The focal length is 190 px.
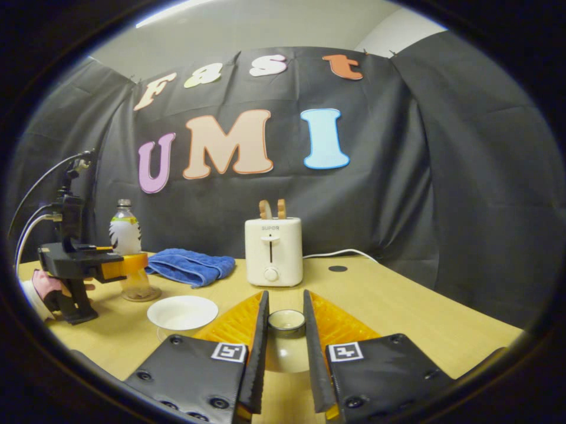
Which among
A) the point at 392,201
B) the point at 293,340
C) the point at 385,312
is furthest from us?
the point at 392,201

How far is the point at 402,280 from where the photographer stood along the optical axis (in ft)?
1.24

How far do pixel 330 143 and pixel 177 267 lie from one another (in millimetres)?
746

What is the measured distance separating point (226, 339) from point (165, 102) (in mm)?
1258

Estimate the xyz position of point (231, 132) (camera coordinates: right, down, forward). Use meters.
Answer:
(-0.235, -0.409, 0.770)

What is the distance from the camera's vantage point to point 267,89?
0.77 meters

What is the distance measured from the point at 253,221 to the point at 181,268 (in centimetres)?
24.3

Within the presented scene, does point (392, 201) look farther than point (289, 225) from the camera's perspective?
Yes

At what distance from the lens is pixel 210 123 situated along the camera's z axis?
77.1 centimetres

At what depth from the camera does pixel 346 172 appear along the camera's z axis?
70.4 centimetres

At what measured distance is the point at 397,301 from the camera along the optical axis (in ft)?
0.91

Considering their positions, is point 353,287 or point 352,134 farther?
point 352,134

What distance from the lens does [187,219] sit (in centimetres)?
78.1

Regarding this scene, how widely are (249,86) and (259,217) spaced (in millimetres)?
778

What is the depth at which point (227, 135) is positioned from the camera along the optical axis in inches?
30.34

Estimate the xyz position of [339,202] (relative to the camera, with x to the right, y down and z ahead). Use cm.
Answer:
(21.2, -4.0, 69.3)

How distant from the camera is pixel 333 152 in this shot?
2.373 feet

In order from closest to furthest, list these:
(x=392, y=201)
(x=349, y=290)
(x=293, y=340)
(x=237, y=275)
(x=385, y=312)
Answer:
(x=293, y=340)
(x=385, y=312)
(x=349, y=290)
(x=237, y=275)
(x=392, y=201)

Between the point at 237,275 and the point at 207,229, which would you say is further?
the point at 207,229

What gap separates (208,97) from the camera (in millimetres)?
777

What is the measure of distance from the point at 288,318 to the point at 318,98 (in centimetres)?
96.6

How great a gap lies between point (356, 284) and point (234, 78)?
1.21 metres

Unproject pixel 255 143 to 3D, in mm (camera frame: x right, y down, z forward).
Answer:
(-119, -335, 766)
